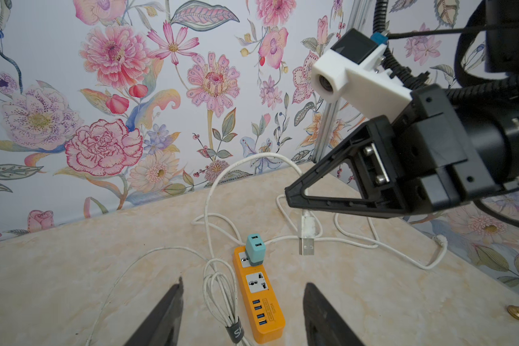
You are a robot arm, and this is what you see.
range to the teal adapter from gripper tips = 11.7 in
